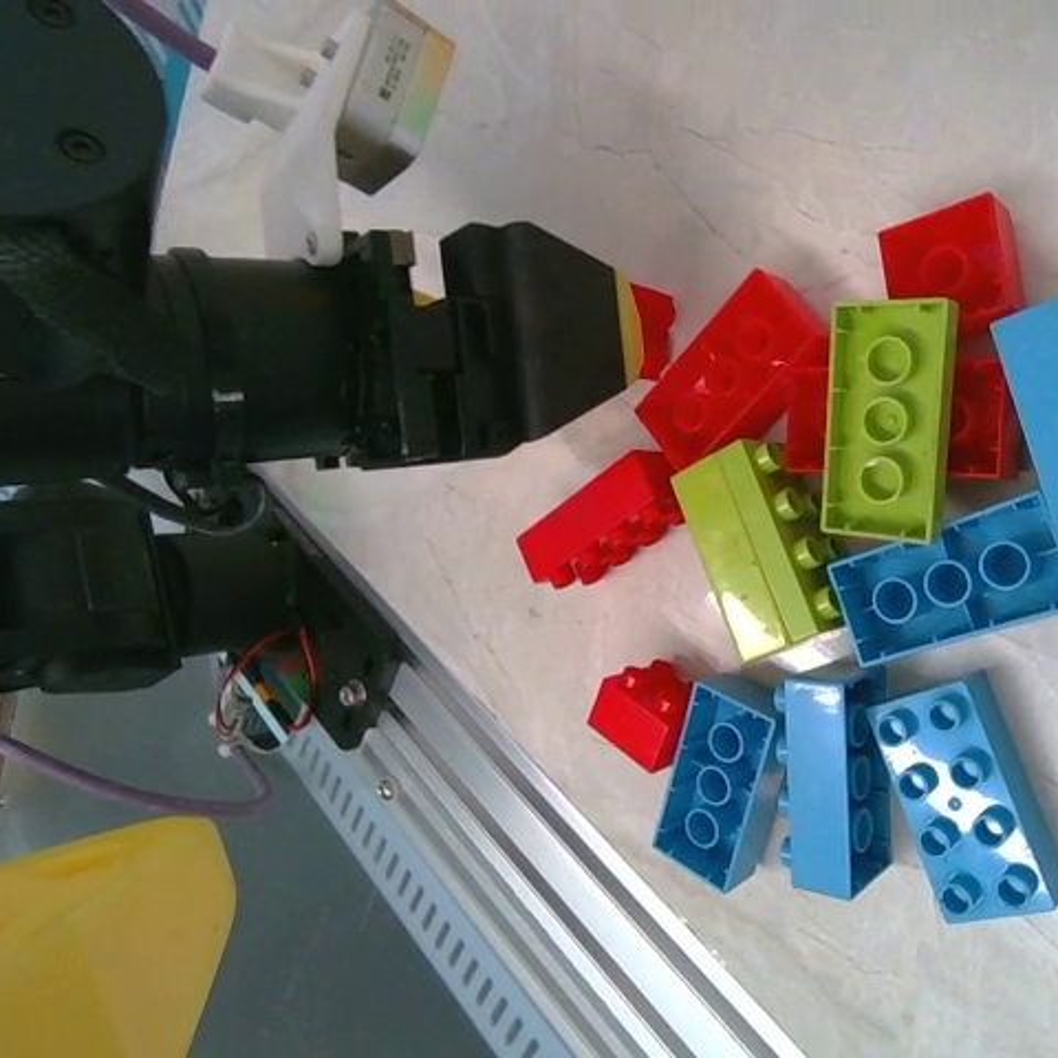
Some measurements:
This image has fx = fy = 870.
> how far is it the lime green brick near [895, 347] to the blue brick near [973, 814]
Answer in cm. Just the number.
13.0
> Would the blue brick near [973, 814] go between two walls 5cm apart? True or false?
True.
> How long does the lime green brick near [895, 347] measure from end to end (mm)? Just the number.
64
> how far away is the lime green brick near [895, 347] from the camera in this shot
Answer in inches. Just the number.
9.2
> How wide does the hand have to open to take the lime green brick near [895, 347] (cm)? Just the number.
3.3
